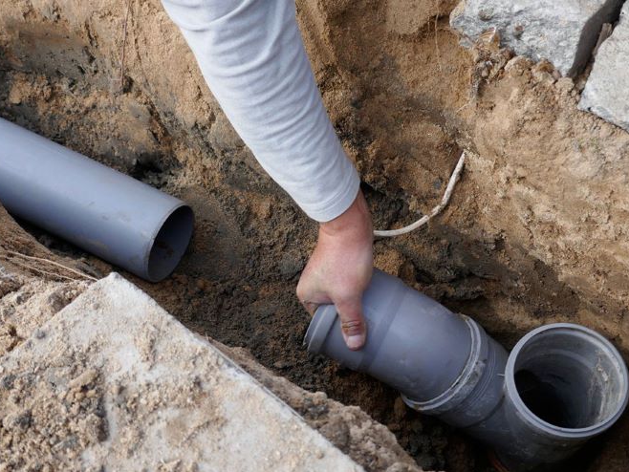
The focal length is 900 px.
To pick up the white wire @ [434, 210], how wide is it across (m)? 0.007 m
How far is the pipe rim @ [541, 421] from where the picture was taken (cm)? 90.4 cm
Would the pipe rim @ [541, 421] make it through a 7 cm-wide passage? no
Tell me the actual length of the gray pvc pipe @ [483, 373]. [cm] 33.8 cm
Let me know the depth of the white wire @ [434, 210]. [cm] 100.2 cm
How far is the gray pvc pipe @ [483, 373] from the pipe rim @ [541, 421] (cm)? 7.9 cm
